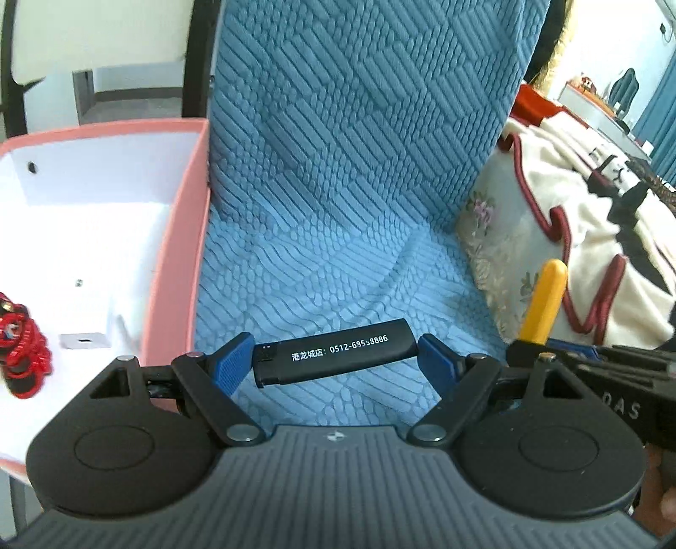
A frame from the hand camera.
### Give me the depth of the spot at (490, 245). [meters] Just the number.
0.420

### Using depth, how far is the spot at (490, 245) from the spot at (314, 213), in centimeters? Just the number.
25.1

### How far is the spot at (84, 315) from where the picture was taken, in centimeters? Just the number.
22.9

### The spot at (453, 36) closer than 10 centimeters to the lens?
nope

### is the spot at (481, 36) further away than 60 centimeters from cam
nope

